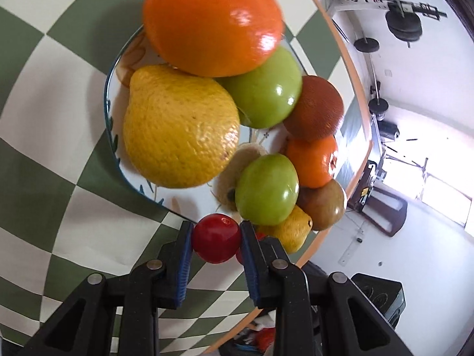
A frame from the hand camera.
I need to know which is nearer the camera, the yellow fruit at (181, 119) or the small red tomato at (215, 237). the yellow fruit
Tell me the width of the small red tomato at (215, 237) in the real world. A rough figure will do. ~3 cm
